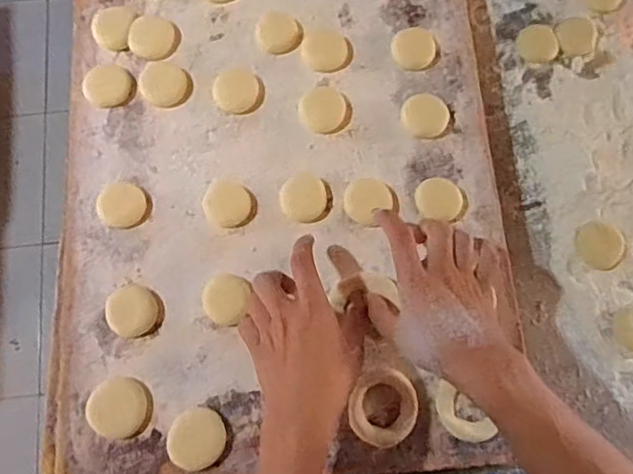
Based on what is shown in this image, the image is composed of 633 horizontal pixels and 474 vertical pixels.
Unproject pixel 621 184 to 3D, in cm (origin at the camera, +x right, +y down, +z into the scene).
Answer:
(33.2, -5.7, 59.4)

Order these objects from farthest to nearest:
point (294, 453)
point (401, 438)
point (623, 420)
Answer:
point (623, 420), point (401, 438), point (294, 453)

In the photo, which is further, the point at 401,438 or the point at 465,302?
the point at 401,438

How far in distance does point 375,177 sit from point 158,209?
0.717 ft

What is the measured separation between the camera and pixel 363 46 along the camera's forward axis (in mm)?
574

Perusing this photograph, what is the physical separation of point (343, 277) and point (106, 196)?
0.798 feet

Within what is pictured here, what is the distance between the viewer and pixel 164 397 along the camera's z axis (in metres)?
0.495

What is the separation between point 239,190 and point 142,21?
8.60 inches

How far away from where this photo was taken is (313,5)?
0.587 metres

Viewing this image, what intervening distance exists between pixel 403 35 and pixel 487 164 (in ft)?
0.526

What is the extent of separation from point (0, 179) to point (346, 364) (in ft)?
5.122

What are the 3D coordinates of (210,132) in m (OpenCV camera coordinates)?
(-0.108, -0.108, 0.550)

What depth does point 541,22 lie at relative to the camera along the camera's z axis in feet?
2.114

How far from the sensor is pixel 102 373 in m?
0.498

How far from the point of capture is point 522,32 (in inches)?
25.09

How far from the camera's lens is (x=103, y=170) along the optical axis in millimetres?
537

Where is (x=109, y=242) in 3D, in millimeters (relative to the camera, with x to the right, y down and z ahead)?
(-202, 5, 525)

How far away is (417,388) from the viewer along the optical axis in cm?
50.1

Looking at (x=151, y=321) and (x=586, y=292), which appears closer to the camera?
(x=151, y=321)

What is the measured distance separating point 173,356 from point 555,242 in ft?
1.348

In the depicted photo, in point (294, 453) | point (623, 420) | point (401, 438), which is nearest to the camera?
point (294, 453)

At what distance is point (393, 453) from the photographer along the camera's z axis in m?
0.491

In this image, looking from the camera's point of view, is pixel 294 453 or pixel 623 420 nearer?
pixel 294 453
